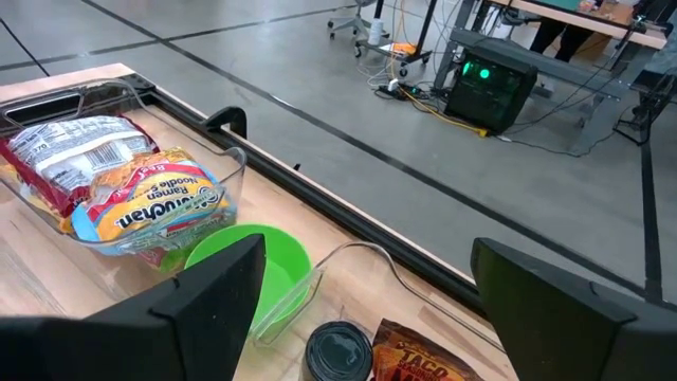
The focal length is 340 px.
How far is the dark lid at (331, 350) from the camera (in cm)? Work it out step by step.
Actual size ≈ 4.3 cm
Endpoints: (305, 350), (371, 350)
Size in the image = 371 - 305 = 66 px
Distance from the camera = focal length × actual size / size in the image = 340 × 4.3 / 66 = 22.2 cm
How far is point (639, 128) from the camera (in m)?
3.179
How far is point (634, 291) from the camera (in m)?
1.678
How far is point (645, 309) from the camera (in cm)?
6.1
